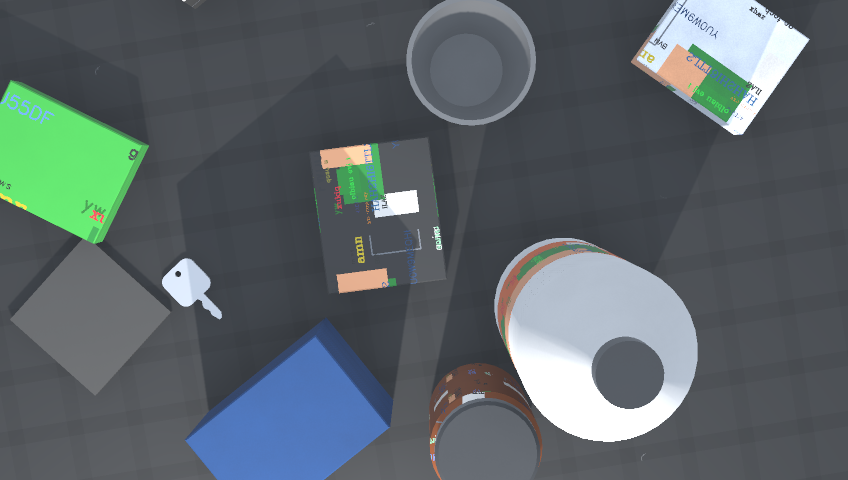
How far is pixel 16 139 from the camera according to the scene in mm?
935

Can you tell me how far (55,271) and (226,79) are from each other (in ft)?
0.537

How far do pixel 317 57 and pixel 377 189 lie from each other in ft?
0.317

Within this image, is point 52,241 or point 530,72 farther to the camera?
point 52,241

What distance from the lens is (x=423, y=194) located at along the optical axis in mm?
934

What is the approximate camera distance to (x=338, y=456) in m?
0.872

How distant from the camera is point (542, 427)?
972mm

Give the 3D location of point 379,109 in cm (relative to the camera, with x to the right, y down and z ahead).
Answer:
(-2.8, -8.3, 96.1)

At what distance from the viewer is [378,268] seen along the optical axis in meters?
0.936

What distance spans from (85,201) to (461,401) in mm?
274

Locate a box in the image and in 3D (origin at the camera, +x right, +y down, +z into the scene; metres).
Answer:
(721, 56), at (0.184, -0.113, 0.932)

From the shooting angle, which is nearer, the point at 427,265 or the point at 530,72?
the point at 530,72

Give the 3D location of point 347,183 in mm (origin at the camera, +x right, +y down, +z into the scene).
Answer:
(-47, -35, 934)

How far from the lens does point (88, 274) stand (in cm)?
96.0

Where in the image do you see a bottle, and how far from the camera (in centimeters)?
[595,339], 68.4 centimeters

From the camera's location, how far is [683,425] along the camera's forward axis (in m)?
0.972

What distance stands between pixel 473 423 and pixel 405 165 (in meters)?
0.186

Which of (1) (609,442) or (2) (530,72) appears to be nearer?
(2) (530,72)

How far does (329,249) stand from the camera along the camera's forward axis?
93.6 centimetres
